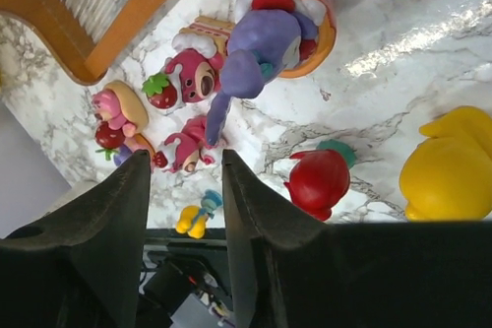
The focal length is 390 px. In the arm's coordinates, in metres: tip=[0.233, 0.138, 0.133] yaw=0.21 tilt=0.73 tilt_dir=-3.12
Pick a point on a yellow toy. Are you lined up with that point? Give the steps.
Yellow toy: pixel (451, 174)
Going straight down, the gripper lands at: (286, 70)
Gap right in the picture ≈ 0.083 m
Gap up in the picture ≈ -0.020 m
Picture right, in the arm's axes = (cos(yaw), sin(yaw)) = (cos(0.21), sin(0.21)) = (0.978, 0.208)
Picture up, in the arm's axes = (-sin(yaw), cos(yaw)) = (-0.208, 0.978)
Move = gap right × picture right + gap up × picture up = 0.083 × (0.978, 0.208) + (-0.020) × (-0.208, 0.978) = (0.085, -0.002) m
Target = tip + move = (0.233, 0.138) + (0.085, -0.002) = (0.318, 0.136) m
Length of the move = √(0.085² + (-0.002)²) = 0.085 m
Lined up (within 0.02 m)? 0.085 ≥ 0.02, so no
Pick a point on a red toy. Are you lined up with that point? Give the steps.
Red toy: pixel (318, 184)
Going straight down, the gripper lands at: (286, 70)
Gap right in the picture ≈ 0.029 m
Gap up in the picture ≈ -0.074 m
Picture right, in the arm's axes = (cos(yaw), sin(yaw)) = (cos(0.21), sin(0.21)) = (0.978, 0.208)
Picture up, in the arm's axes = (-sin(yaw), cos(yaw)) = (-0.208, 0.978)
Move = gap right × picture right + gap up × picture up = 0.029 × (0.978, 0.208) + (-0.074) × (-0.208, 0.978) = (0.044, -0.066) m
Target = tip + move = (0.233, 0.138) + (0.044, -0.066) = (0.277, 0.072) m
Length of the move = √(0.044² + (-0.066)²) = 0.079 m
Lined up (within 0.02 m)? 0.079 ≥ 0.02, so no
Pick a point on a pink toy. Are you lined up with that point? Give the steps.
Pink toy: pixel (182, 150)
Going straight down, the gripper lands at: (286, 70)
Gap right in the picture ≈ -0.082 m
Gap up in the picture ≈ -0.125 m
Picture right, in the arm's axes = (cos(yaw), sin(yaw)) = (cos(0.21), sin(0.21)) = (0.978, 0.208)
Picture up, in the arm's axes = (-sin(yaw), cos(yaw)) = (-0.208, 0.978)
Move = gap right × picture right + gap up × picture up = -0.082 × (0.978, 0.208) + (-0.125) × (-0.208, 0.978) = (-0.054, -0.139) m
Target = tip + move = (0.233, 0.138) + (-0.054, -0.139) = (0.179, -0.001) m
Length of the move = √((-0.054)² + (-0.139)²) = 0.149 m
Lined up (within 0.02 m)? 0.149 ≥ 0.02, so no
